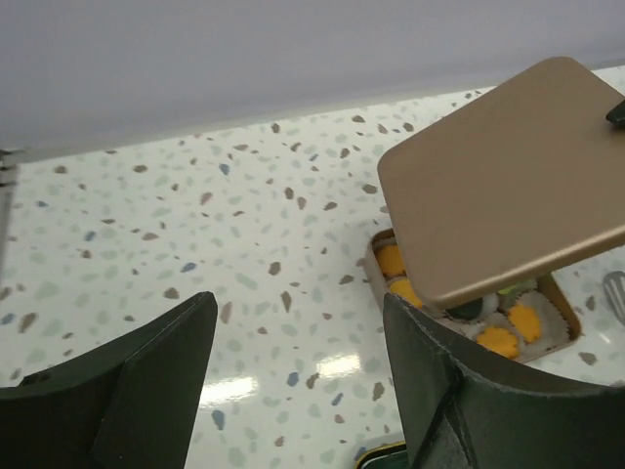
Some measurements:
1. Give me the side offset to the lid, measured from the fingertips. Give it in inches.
right: 5.4 inches
